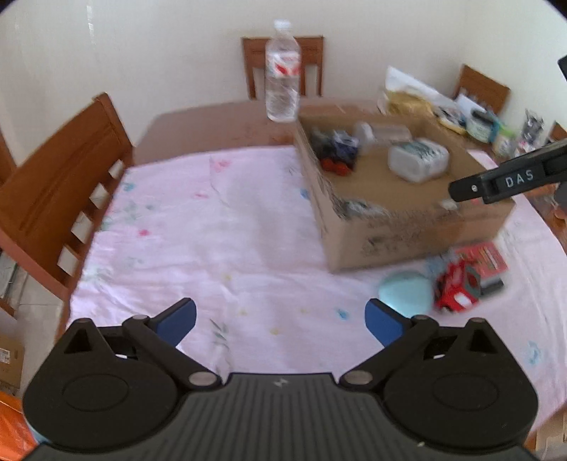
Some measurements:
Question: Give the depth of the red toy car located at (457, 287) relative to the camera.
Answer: Roughly 195 mm from the viewpoint.

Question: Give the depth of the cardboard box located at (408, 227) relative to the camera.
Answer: Roughly 226 mm from the viewpoint.

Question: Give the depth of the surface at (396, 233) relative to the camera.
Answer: Roughly 230 mm from the viewpoint.

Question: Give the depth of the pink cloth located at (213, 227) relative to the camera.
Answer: Roughly 305 mm from the viewpoint.

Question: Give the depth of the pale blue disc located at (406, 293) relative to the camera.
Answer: Roughly 224 mm from the viewpoint.

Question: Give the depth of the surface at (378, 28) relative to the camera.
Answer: Roughly 969 mm from the viewpoint.

